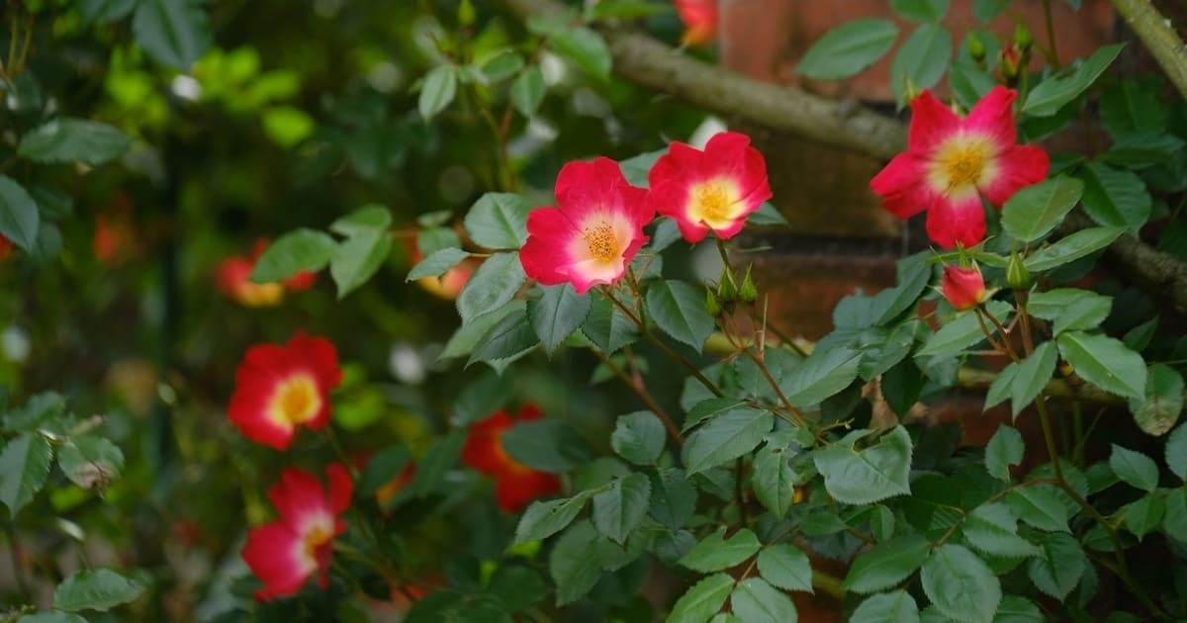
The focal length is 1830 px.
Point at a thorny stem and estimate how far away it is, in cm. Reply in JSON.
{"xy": [664, 345], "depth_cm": 74.1}
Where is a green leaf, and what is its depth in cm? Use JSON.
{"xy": [73, 141], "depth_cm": 87.4}
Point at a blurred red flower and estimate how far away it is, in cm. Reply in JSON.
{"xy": [298, 532], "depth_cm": 92.7}
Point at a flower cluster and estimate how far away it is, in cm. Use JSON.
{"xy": [627, 208], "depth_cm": 71.2}
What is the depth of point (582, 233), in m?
0.714
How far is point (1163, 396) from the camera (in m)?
0.711
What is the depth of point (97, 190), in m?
1.212
